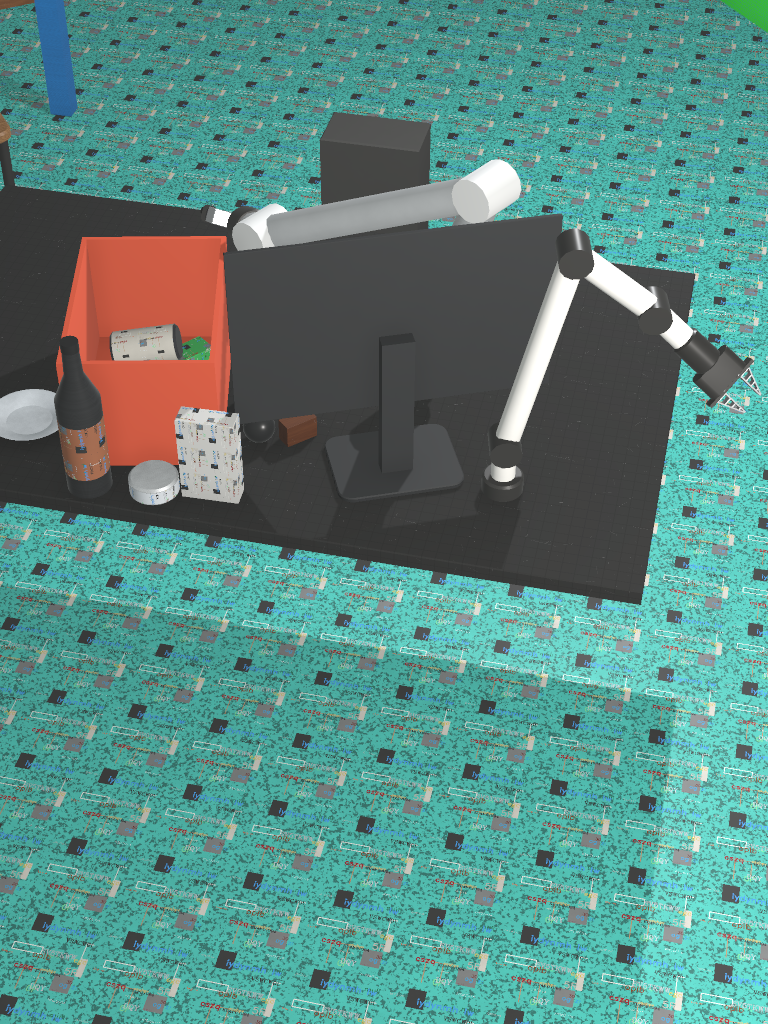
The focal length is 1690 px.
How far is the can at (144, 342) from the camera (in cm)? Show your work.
Real size ≈ 13.0 cm
Endpoints: (109, 343), (181, 341)
Apparent size = √((181 - 109)² + (343 - 341)²) = 72 px
Depth = focal length · real size / apparent size = 1690 · 13.0 / 72 = 305.1 cm
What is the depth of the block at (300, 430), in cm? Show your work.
Real size ≈ 6.7 cm
Endpoints: (279, 433), (316, 428)
Apparent size = √((316 - 279)² + (433 - 428)²) = 37 px
Depth = focal length · real size / apparent size = 1690 · 6.7 / 37 = 306.0 cm
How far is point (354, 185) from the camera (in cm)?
444.7
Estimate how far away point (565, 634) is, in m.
3.668
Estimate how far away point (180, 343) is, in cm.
307.9
